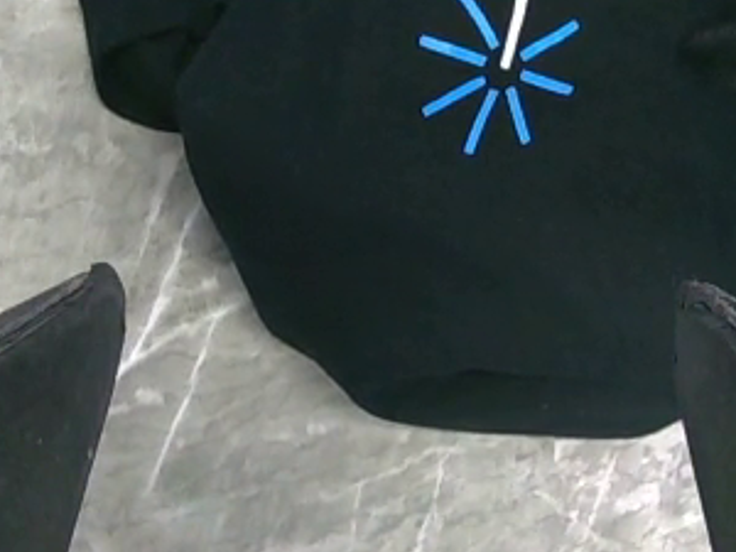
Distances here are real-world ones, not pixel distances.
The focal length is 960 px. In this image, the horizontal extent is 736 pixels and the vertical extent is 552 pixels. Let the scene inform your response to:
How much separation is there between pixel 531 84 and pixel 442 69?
0.028 m

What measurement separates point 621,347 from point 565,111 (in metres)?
0.083

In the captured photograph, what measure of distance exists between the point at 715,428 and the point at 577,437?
0.250 m

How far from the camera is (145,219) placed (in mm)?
312

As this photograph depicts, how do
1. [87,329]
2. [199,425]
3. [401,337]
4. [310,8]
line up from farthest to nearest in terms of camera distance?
1. [199,425]
2. [401,337]
3. [310,8]
4. [87,329]

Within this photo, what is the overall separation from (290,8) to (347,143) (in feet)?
0.135

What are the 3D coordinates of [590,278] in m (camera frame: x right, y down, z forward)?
(0.071, 0.001, 0.303)

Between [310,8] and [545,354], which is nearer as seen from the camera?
[310,8]

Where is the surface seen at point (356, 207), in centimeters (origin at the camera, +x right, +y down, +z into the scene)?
(-0.3, -2.0, 27.7)

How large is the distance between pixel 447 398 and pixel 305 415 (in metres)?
0.054

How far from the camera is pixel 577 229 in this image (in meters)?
0.298

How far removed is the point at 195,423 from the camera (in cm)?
32.0

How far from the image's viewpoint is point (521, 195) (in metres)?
0.289

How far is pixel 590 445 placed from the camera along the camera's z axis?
39.8 cm

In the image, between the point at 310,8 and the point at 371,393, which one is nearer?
the point at 310,8

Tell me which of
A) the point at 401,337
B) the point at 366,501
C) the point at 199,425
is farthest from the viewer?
the point at 366,501

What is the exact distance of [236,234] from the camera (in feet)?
0.930

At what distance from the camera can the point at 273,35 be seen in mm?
265

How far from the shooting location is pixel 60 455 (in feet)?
0.431

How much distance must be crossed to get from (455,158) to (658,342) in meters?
0.102

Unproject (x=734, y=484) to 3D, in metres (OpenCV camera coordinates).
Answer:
(0.046, 0.026, 0.120)

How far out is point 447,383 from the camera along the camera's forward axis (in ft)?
1.001

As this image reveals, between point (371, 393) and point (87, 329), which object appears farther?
point (371, 393)
